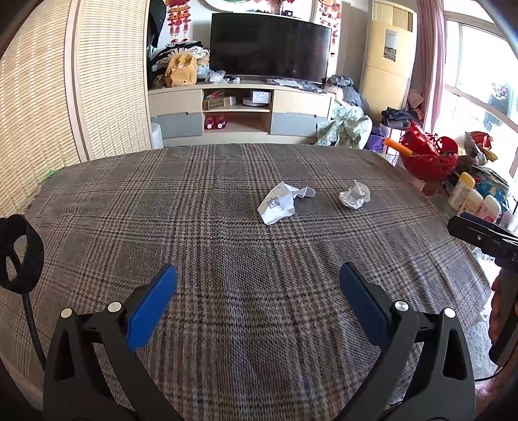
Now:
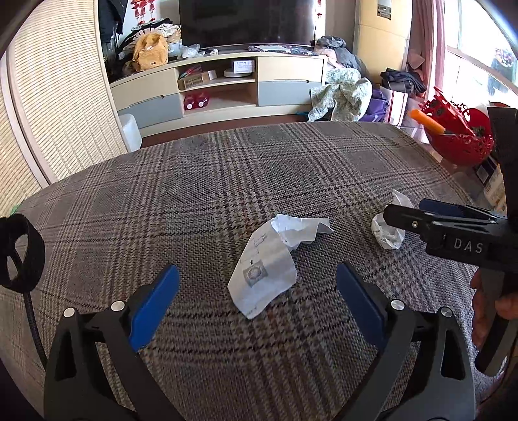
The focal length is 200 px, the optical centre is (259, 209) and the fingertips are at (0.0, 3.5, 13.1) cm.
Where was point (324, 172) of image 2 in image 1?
[314, 172]
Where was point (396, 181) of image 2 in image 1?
[363, 182]
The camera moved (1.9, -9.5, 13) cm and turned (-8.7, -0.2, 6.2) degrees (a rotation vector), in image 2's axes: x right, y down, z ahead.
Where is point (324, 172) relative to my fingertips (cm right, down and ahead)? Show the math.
Same point in image 1: (314, 172)
Lens distortion: small
With the camera's turn undone = (314, 172) rotated by (8.7, 0.2, -6.2) degrees = (311, 133)
Shift in y = 133 − 172 = -39 px
Pixels from centre = 133 − 209 = -76 px
Depth = (focal length × move down − pixels from centre × move ahead) ÷ shift = (200 × (-9.5) − (-76) × 13) ÷ (-39) = (-1900 − (-988)) ÷ (-39) = -912 ÷ (-39) = 23.4 cm
Right of the camera ≈ 8.0 cm
Down from the camera ≈ -4.4 cm
From the fingertips = (right, down, depth) − fingertips = (8.0, -4.4, 23.4) − (0.0, 3.5, 13.1) = (8.0, -7.9, 10.3) cm
Between the fingers? no
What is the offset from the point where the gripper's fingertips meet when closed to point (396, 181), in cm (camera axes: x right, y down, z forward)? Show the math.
Same point in image 1: (363, 182)
Lens distortion: large, but it mostly cancels out here
With the camera's turn undone = (363, 182) rotated by (8.7, 0.2, -6.2) degrees = (362, 138)
Shift in y = 138 − 181 = -43 px
Pixels from centre = 138 − 209 = -71 px
Depth = (focal length × move down − pixels from centre × move ahead) ÷ shift = (200 × (-9.5) − (-71) × 13) ÷ (-43) = (-1900 − (-923)) ÷ (-43) = -977 ÷ (-43) = 22.7 cm
Right of the camera ≈ 18.8 cm
Down from the camera ≈ -3.8 cm
From the fingertips = (right, down, depth) − fingertips = (18.8, -3.8, 22.7) − (0.0, 3.5, 13.1) = (18.8, -7.3, 9.6) cm
Between the fingers? no
